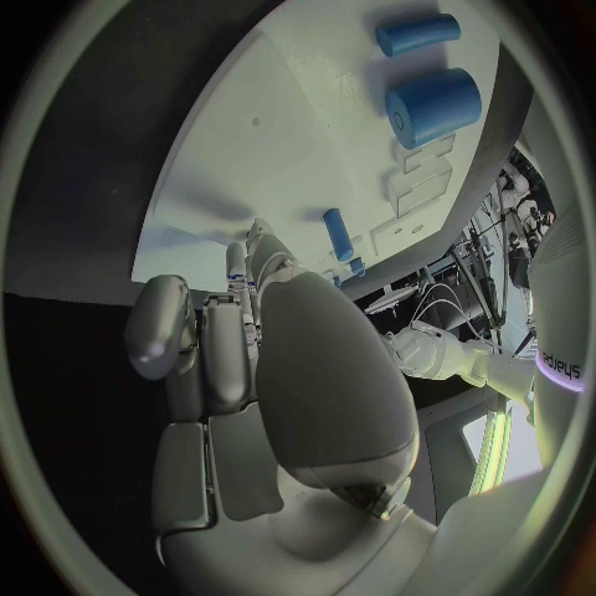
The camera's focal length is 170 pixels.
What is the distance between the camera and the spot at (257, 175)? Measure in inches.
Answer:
3.9in.
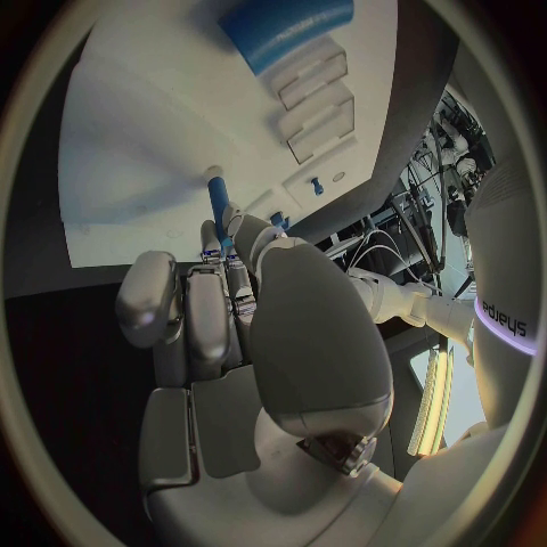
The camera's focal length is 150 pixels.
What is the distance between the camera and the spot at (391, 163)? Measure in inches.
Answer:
9.4in.
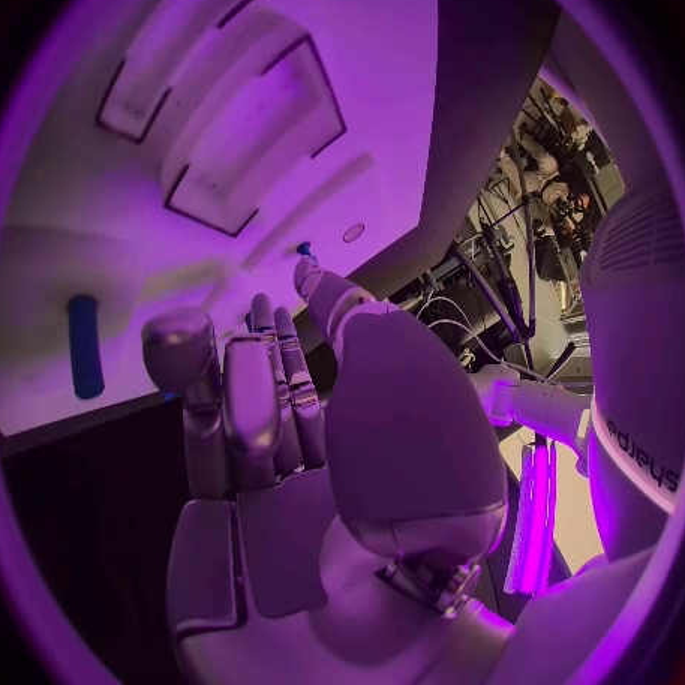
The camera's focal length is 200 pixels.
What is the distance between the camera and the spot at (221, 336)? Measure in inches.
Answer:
8.1in.
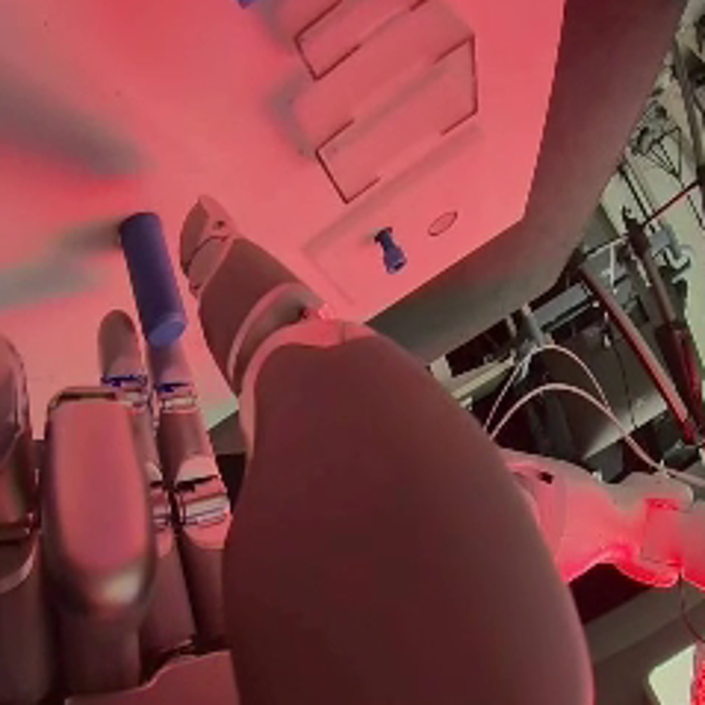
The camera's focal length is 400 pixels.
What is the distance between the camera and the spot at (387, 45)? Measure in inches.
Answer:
4.7in.
